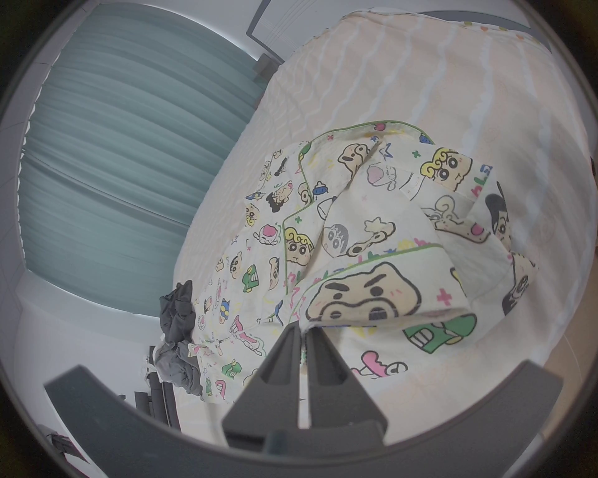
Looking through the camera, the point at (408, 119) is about 14.7 centimeters away.
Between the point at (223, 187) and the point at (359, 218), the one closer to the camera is the point at (359, 218).
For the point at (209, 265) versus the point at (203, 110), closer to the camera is the point at (209, 265).
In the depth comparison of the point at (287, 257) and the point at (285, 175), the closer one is the point at (287, 257).
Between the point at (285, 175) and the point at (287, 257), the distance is 17.1 centimeters.
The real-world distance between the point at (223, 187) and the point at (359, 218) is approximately 73.2 centimeters.
